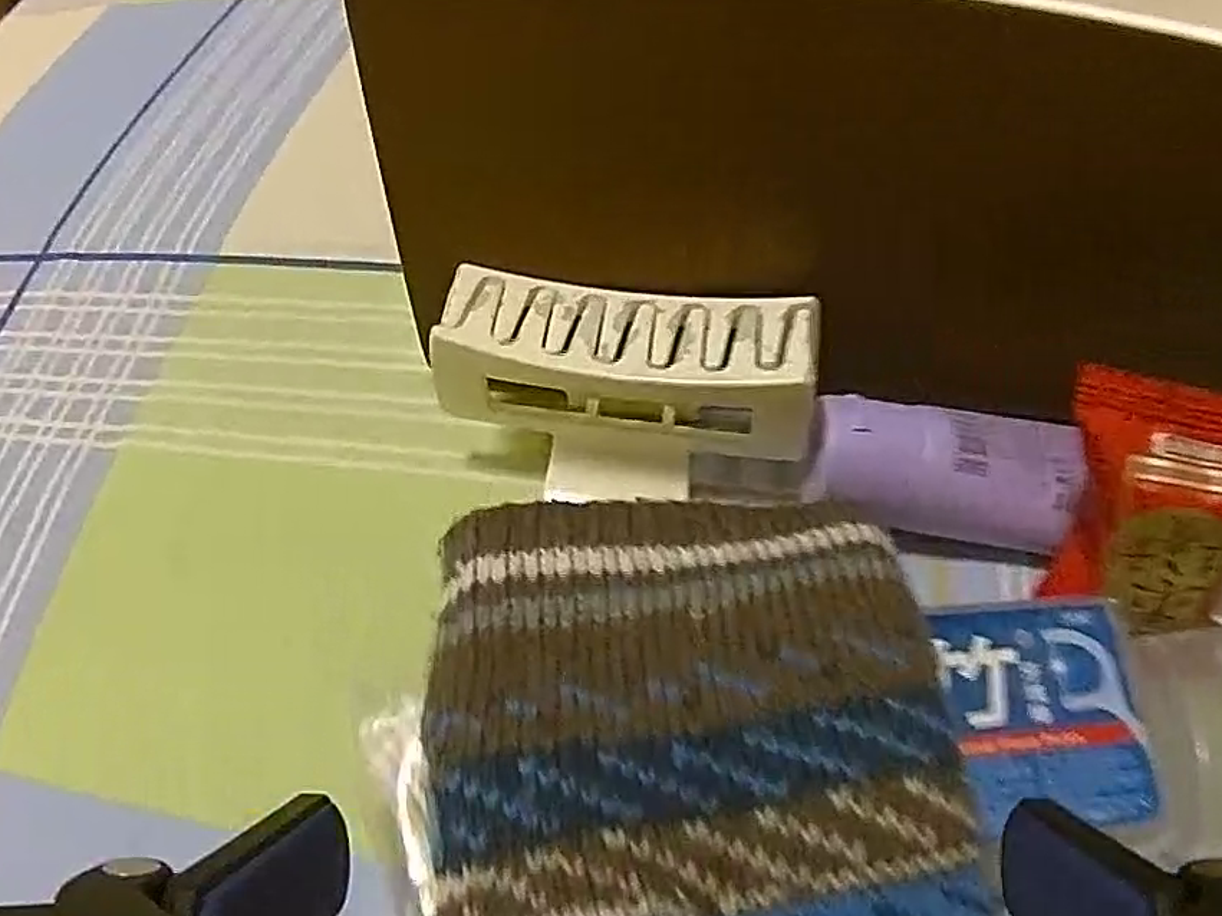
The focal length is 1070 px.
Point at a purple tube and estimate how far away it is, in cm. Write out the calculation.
Location: (962, 475)
Opposite edges: (938, 537), (955, 410)
Apparent size = √((955 − 938)² + (537 − 410)²) = 128 px
Real size ≈ 2.9 cm
Depth = focal length × real size / apparent size = 1070 × 2.9 / 128 = 24.2 cm
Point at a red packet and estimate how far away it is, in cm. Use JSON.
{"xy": [1178, 463], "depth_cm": 20.0}
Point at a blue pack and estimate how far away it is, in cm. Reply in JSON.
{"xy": [1034, 676], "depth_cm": 19.7}
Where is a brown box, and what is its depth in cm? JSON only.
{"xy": [1043, 61], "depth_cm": 18.1}
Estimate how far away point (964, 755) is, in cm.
18.7
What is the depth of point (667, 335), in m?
0.230
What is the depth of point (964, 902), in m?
0.161
